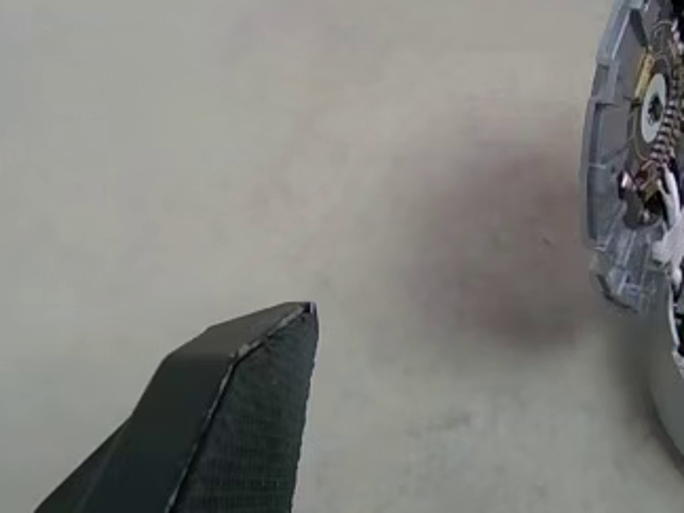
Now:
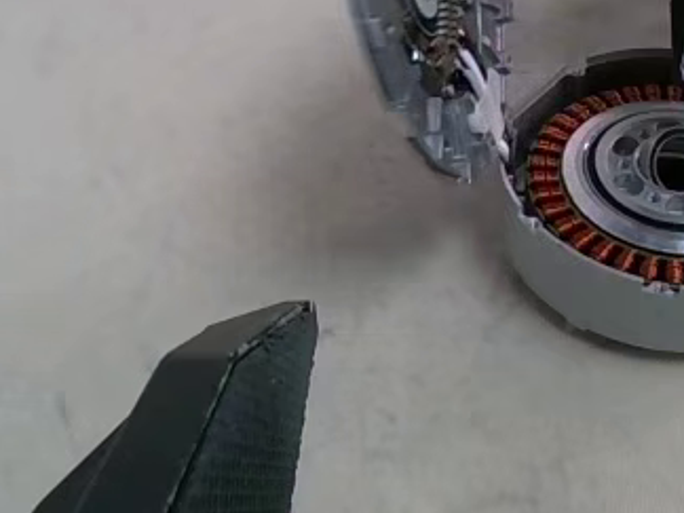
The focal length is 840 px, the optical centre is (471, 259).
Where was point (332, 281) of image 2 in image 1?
[476, 364]
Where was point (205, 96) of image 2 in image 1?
[383, 129]
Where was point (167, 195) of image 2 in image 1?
[331, 230]
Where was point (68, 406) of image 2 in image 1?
hidden
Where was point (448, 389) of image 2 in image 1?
[570, 511]
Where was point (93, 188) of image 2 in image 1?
[262, 205]
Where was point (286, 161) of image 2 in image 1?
[450, 221]
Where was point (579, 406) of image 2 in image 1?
out of view
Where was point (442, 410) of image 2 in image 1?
out of view
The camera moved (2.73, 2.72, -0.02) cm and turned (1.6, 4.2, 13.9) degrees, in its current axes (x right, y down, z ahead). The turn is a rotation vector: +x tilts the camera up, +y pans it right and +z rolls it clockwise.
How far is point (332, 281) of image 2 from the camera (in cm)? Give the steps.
Match in image 1: (476, 364)
Lens distortion: small
With the camera's turn undone = (476, 364) rotated by (-1.6, -4.2, -13.9) degrees = (443, 391)
Disparity in x = 443 - 332 = 111 px
Pixels from centre = 443 - 471 = -28 px
Depth = (focal length × move right - pixels from centre × move ahead) / disparity = (840 × 2.73 - (-28) × (-0.02)) / 111 = (2293.2 - 0.56) / 111 = 2292.64 / 111 = 20.7 cm
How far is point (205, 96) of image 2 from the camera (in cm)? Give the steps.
Match in image 1: (383, 129)
Lens distortion: small
With the camera's turn undone = (383, 129) rotated by (-1.6, -4.2, -13.9) degrees = (295, 184)
Disparity in x = 295 - 205 = 90 px
Pixels from centre = 295 - 471 = -176 px
Depth = (focal length × move right - pixels from centre × move ahead) / disparity = (840 × 2.73 - (-176) × (-0.02)) / 90 = (2293.2 - 3.52) / 90 = 2289.68 / 90 = 25.4 cm
